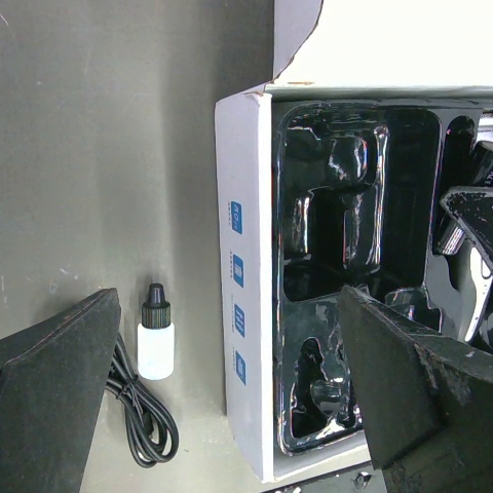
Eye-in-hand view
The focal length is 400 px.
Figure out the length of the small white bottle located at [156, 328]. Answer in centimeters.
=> Measured end to end, the small white bottle located at [156, 328] is approximately 5.6 centimetres.
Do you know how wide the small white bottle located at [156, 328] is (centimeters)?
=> To grasp the small white bottle located at [156, 328], the gripper must open about 2.0 centimetres.
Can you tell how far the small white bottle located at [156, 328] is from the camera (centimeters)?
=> The camera depth at the small white bottle located at [156, 328] is 22.2 centimetres.
